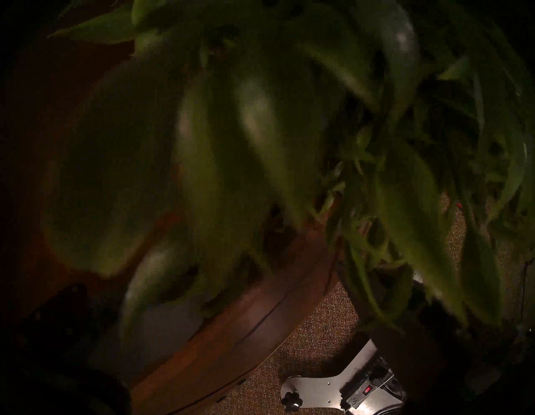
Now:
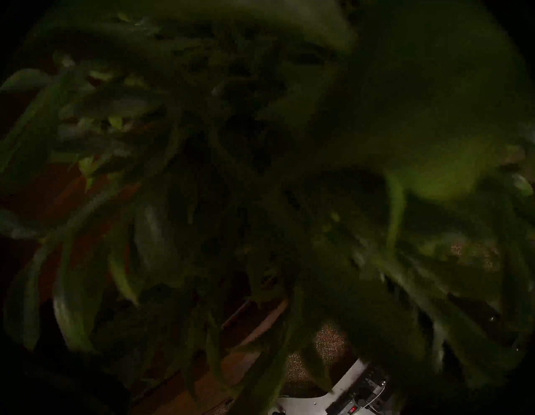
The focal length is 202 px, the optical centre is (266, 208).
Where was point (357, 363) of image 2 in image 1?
[369, 343]
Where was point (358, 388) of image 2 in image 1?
[372, 367]
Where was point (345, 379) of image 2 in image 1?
[359, 358]
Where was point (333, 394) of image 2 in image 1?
[347, 373]
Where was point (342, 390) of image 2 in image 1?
[356, 369]
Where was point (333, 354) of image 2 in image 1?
[346, 333]
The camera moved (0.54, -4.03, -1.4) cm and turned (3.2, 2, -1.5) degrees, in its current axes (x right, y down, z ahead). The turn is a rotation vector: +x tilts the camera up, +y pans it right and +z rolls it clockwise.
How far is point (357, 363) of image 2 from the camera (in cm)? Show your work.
In image 1: (369, 343)
Lens distortion: too large to triangulate
Depth ≈ 59.1 cm
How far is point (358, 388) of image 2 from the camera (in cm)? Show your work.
In image 1: (372, 367)
Lens distortion: too large to triangulate
Depth ≈ 52.5 cm
